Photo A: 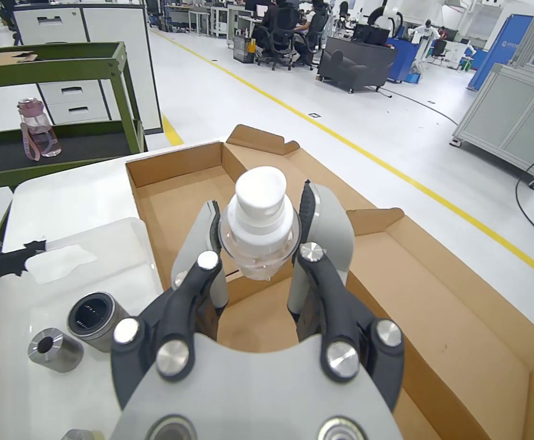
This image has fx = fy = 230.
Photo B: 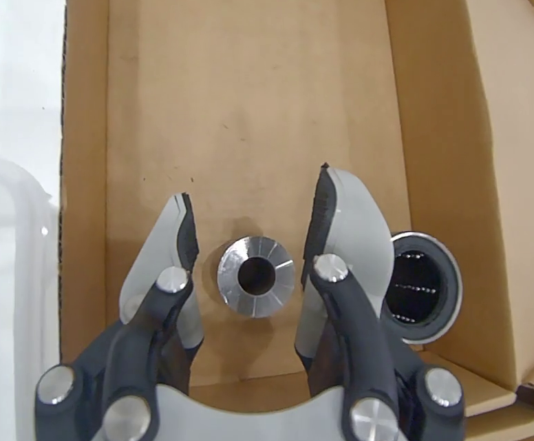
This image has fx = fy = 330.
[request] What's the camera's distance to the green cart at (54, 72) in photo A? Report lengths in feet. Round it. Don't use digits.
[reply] Two feet.
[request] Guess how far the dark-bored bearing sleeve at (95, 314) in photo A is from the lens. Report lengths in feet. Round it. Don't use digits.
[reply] One foot.
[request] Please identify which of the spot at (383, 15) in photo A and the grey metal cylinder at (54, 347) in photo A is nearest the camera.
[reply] The grey metal cylinder at (54, 347) in photo A.
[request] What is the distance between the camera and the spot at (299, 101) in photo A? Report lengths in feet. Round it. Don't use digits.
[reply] Nine feet.
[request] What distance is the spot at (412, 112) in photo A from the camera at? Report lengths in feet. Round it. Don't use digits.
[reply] Ten feet.
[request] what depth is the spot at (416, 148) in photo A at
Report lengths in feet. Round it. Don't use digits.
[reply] Seven feet.
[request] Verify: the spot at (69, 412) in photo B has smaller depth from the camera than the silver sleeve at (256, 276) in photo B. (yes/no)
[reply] Yes.
